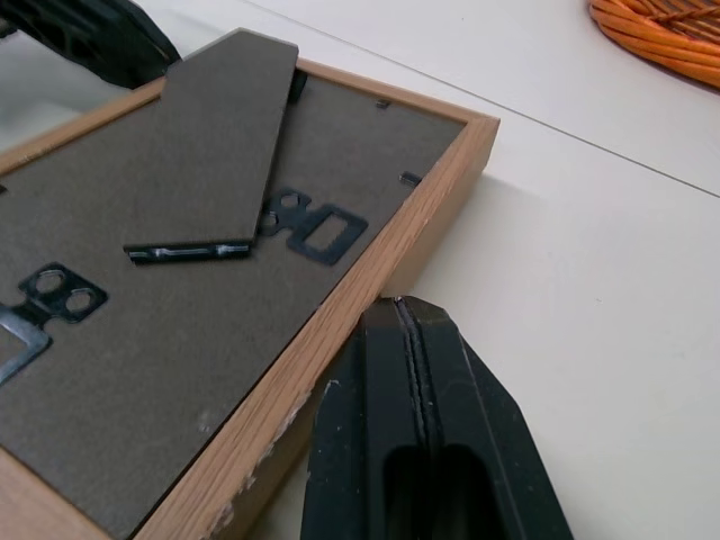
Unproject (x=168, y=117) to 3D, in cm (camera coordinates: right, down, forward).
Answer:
(-6.0, -4.9, 14.2)

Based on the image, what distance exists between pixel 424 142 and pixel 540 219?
0.061 m

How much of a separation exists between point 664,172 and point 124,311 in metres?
0.228

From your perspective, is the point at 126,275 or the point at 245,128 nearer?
the point at 126,275

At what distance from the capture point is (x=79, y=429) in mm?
78

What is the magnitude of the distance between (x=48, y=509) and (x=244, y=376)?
3.6 centimetres

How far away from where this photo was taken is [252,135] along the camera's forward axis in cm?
13.7

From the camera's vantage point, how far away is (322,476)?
56 mm

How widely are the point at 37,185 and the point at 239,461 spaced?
102 mm

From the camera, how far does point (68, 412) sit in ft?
0.263

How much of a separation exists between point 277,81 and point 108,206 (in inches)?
2.94

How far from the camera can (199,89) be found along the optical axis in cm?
15.2

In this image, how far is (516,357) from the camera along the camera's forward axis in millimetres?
130

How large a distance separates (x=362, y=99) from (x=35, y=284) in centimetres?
11.9

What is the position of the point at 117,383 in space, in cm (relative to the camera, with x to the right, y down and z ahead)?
(-4.5, 2.2, 8.5)

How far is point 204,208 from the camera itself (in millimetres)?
116

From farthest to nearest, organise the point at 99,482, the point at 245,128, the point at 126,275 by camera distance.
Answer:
the point at 245,128
the point at 126,275
the point at 99,482

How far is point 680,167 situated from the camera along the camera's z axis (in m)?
0.209

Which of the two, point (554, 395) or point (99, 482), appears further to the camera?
point (554, 395)

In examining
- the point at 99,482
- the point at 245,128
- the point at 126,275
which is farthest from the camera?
the point at 245,128

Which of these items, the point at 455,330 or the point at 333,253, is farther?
the point at 333,253

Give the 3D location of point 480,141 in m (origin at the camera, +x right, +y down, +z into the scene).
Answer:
(0.042, -0.043, 0.149)

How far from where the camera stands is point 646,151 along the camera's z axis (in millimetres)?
217
